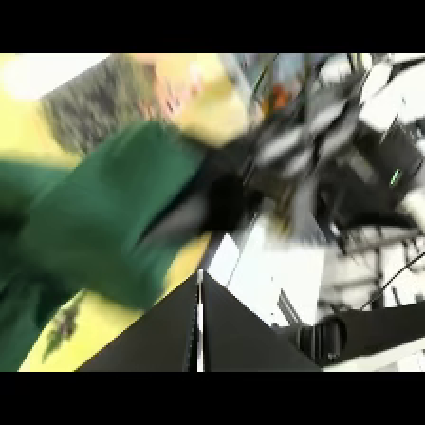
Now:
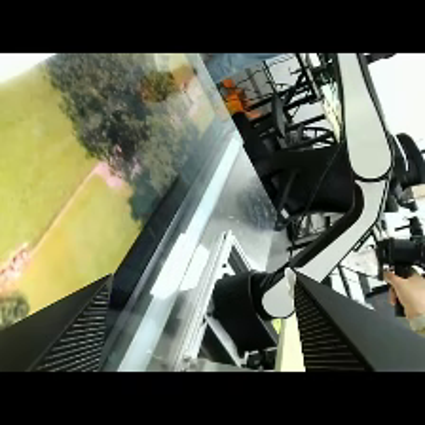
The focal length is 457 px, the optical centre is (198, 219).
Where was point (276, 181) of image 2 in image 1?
[326, 195]
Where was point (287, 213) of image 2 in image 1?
[337, 229]
